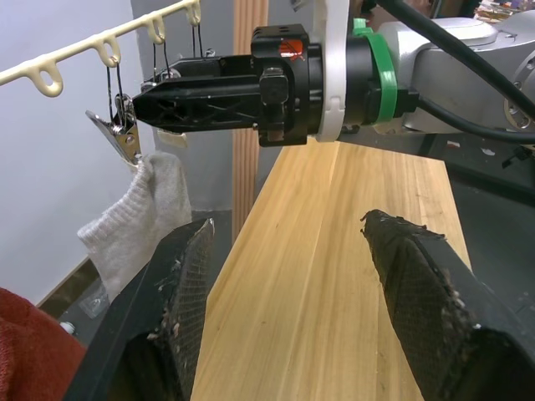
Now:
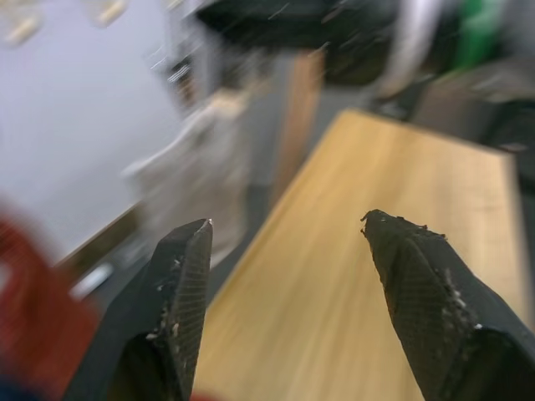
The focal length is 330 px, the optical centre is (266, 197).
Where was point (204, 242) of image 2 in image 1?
on the gripper
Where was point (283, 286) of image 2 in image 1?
[250, 321]
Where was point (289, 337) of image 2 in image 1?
[262, 374]
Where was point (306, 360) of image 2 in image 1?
[281, 395]
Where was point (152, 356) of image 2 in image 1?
on the gripper
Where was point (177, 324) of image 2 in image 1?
on the gripper
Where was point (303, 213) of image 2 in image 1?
[263, 241]
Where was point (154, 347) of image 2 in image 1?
on the gripper
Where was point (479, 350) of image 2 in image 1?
on the gripper
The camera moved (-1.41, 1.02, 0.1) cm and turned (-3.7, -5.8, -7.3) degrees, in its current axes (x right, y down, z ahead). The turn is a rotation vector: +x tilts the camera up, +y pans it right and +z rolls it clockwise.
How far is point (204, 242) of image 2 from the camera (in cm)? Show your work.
Match in image 1: it moves with the camera, so can't triangulate
Depth ~ 8.8 cm
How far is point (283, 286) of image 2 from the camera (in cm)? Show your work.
Match in image 1: (250, 321)
Lens distortion: small
Without the rotation = (250, 321) rotated by (3.7, 5.8, 7.3) degrees = (269, 296)
Parallax in x = 269 - 283 = -14 px
Pixels from centre = 269 - 266 = 3 px
Depth = (focal length * move right - pixels from centre * move ahead) / parallax = (330 * (-1.41) - 3 * 0.1) / (-14) = (-465.3 - 0.3) / (-14) = -465.6 / (-14) = 33.3 cm
